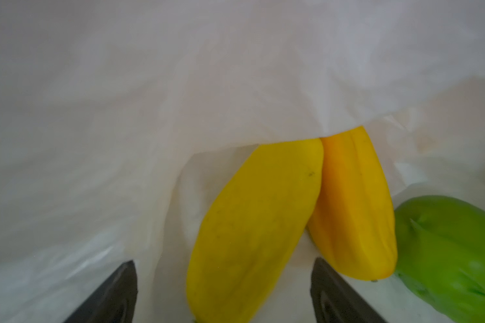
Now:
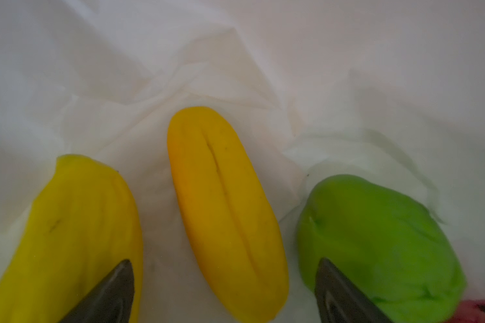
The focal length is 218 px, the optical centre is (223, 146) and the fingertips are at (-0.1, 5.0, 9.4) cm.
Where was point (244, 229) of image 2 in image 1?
[371, 205]
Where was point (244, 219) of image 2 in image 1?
[372, 198]
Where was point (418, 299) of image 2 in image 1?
out of view
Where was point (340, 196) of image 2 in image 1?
[446, 208]
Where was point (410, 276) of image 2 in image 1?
out of view
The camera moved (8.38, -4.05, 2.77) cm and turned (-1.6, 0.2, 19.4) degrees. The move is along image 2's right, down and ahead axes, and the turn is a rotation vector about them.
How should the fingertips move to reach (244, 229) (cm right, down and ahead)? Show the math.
In image 1: (371, 205)
Lens distortion: small
Without the rotation = (371, 205) rotated by (1.6, -0.2, -19.4) degrees = (379, 147)
Disparity in x = 379 - 244 = 135 px
Pixels from centre = 379 - 223 = 156 px
Depth = (focal length · move right - pixels from centre · move ahead) / disparity = (218 · 8.38 - 156 · 2.77) / 135 = (1826.84 - 432.12) / 135 = 1394.72 / 135 = 10.3 cm
Right of the camera ≈ 1.0 cm
Down from the camera ≈ 3.7 cm
From the fingertips = (right, down, depth) - fingertips = (1.0, 3.7, 10.3) - (-0.1, 5.0, 9.4) = (1.1, -1.3, 0.9) cm
Between the fingers? maybe
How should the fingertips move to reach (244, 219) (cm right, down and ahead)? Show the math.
In image 1: (372, 198)
Lens distortion: small
Without the rotation = (372, 198) rotated by (1.6, -0.2, -19.4) degrees = (378, 140)
Disparity in x = 378 - 244 = 134 px
Pixels from centre = 378 - 223 = 155 px
Depth = (focal length · move right - pixels from centre · move ahead) / disparity = (218 · 8.38 - 155 · 2.77) / 134 = (1826.84 - 429.35) / 134 = 1397.49 / 134 = 10.4 cm
Right of the camera ≈ 1.0 cm
Down from the camera ≈ 3.2 cm
From the fingertips = (right, down, depth) - fingertips = (1.0, 3.2, 10.4) - (-0.1, 5.0, 9.4) = (1.1, -1.8, 1.0) cm
Between the fingers? no
